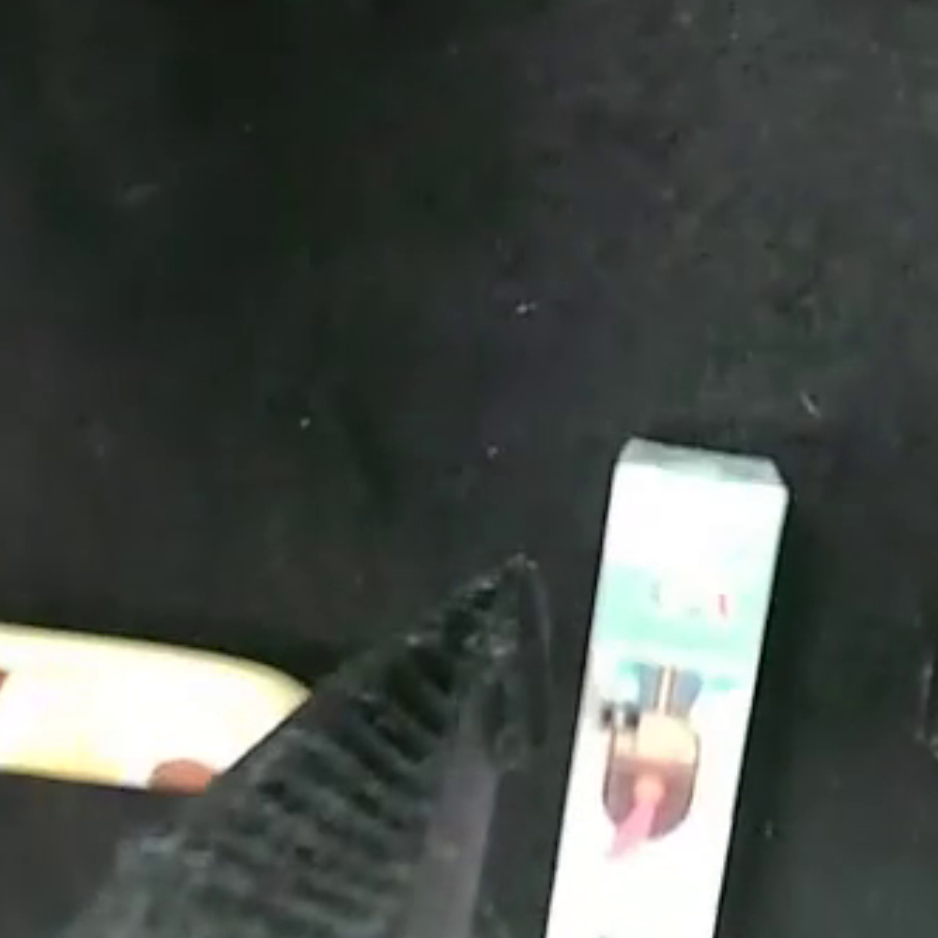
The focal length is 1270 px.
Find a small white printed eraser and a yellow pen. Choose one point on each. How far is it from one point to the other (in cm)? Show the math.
Small white printed eraser: at (663, 739), depth ≈ 13.4 cm
Yellow pen: at (40, 697), depth ≈ 14.1 cm
Offset in the image plane ≈ 6.9 cm
Depth offset = 14.1 - 13.4 = 0.7 cm
Straight-line distance = √(offset in the image plane² + depth offset²) = √(6.9² + 0.7²) = 6.9 cm
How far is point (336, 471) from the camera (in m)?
0.142
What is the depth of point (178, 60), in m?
0.137
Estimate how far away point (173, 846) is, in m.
0.093
